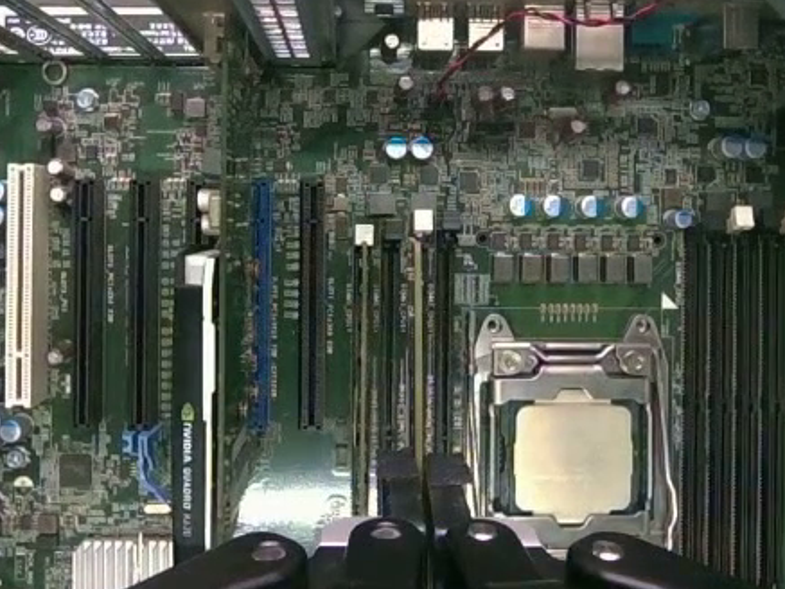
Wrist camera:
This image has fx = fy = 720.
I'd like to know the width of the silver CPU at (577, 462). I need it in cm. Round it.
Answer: 4
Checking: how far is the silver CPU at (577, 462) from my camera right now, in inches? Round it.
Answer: 10
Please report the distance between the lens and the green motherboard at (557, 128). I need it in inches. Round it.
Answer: 10
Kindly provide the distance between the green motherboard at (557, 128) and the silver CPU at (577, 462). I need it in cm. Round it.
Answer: 12
